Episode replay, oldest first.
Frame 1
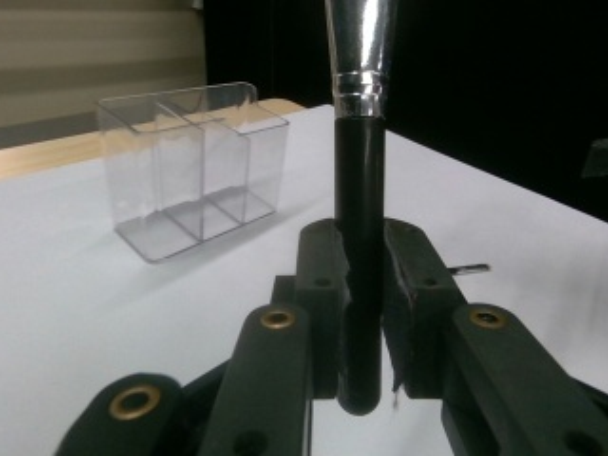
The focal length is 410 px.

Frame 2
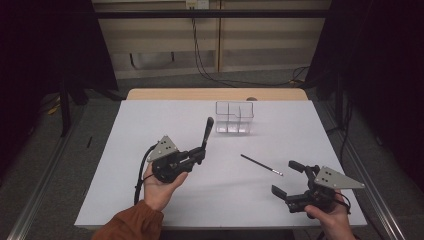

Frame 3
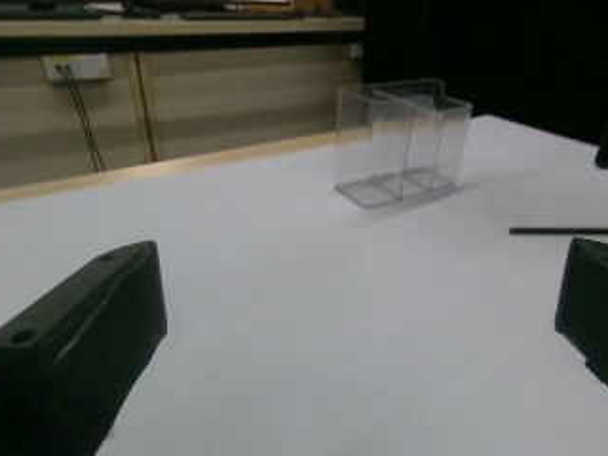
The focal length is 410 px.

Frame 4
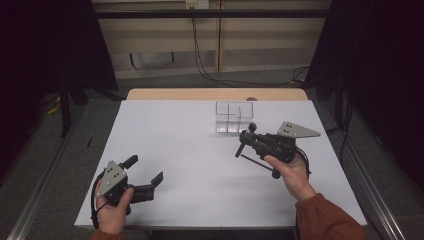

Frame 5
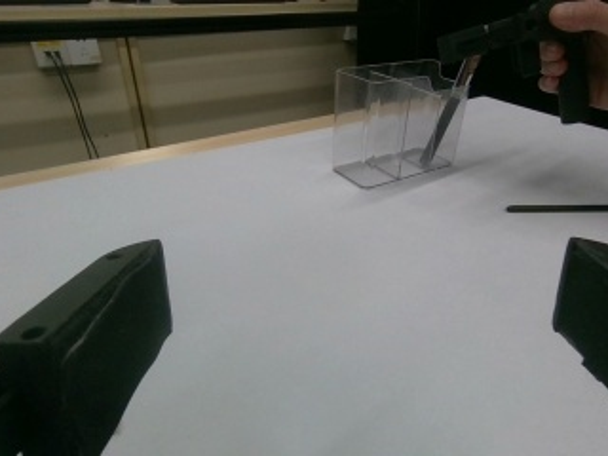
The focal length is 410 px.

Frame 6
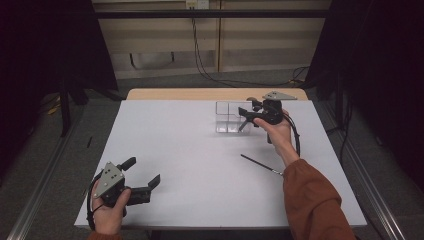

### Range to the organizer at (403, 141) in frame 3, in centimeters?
37.0 cm

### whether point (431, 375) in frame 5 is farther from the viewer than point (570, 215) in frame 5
no

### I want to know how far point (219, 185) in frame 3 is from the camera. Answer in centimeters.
43.0 cm

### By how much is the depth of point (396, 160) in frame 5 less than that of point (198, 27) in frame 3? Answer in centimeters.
74.9 cm

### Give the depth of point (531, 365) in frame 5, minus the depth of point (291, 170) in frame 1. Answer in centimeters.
-23.4 cm

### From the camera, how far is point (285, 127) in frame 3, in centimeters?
180.1 cm

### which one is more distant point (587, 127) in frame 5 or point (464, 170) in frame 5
point (587, 127) in frame 5

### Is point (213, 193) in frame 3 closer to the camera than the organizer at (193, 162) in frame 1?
no

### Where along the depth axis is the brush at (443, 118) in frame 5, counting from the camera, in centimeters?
40.0 cm

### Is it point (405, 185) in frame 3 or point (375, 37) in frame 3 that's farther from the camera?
point (375, 37) in frame 3

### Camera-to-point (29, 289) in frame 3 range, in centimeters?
27.9 cm

